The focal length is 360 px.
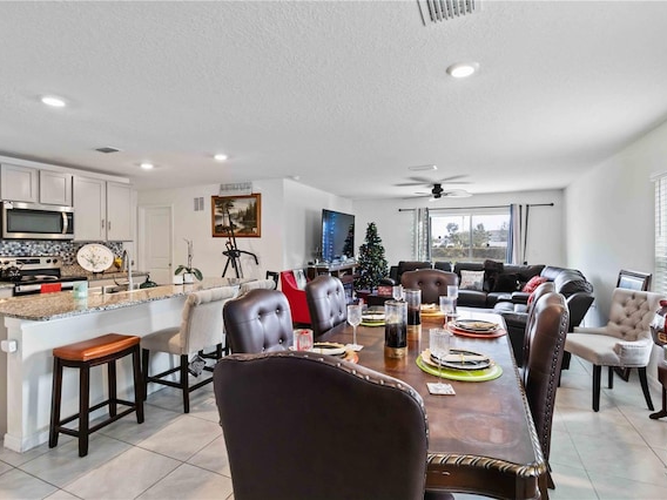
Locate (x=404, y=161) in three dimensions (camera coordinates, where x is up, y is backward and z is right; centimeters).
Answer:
(112, -458, 89)

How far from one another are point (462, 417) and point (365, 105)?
2.26m

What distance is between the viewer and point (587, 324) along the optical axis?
5313mm

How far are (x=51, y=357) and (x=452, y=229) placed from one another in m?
7.60

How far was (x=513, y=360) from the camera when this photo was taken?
1686mm

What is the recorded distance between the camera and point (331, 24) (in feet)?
5.60

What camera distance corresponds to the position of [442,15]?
1.65 meters

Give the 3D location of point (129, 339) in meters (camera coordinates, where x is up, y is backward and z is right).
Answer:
(-0.63, -2.51, -1.43)

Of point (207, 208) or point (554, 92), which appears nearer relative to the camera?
point (554, 92)

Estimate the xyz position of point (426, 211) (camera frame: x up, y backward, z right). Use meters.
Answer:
(0.88, -8.37, 2.13)

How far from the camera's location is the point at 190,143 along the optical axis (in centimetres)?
368

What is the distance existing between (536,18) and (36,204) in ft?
16.9

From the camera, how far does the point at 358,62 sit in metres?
2.08

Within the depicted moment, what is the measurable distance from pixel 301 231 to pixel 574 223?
4674mm

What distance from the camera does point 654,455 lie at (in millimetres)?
2307

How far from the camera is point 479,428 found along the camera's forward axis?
40.9 inches

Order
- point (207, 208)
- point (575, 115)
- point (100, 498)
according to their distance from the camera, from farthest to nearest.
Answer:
point (207, 208), point (575, 115), point (100, 498)

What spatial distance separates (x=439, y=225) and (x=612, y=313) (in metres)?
5.04

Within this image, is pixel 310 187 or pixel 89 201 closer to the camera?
pixel 89 201

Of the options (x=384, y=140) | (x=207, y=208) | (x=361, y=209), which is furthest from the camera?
(x=361, y=209)

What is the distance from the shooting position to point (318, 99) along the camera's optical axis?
8.51 ft

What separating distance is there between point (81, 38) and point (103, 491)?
2352mm

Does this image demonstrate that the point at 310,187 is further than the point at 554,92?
Yes
